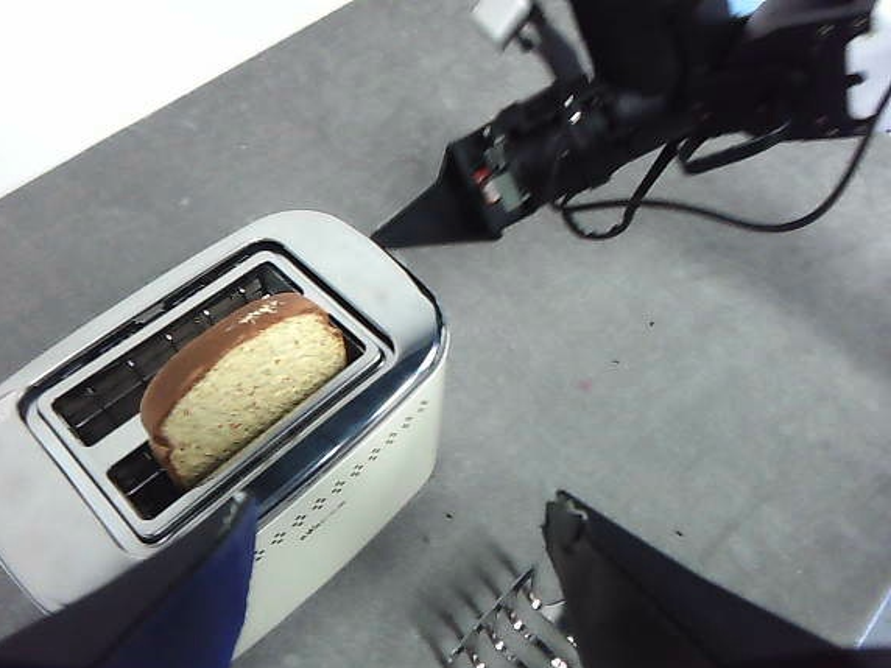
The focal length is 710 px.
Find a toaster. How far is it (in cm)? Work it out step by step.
Position in the image: (69, 497)
Edge pixels: (23, 589), (428, 293)
Apparent size = √((428 - 23)² + (589 - 293)²) = 502 px
Real size ≈ 24.7 cm
Depth = focal length × real size / apparent size = 710 × 24.7 / 502 = 34.9 cm
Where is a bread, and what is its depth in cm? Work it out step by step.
Position in the image: (262, 358)
Edge pixels: (150, 446), (324, 311)
Apparent size = √((324 - 150)² + (446 - 311)²) = 220 px
Real size ≈ 10.3 cm
Depth = focal length × real size / apparent size = 710 × 10.3 / 220 = 33.2 cm
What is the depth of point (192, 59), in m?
0.738
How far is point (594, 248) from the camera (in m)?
0.653
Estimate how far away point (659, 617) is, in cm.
8.9
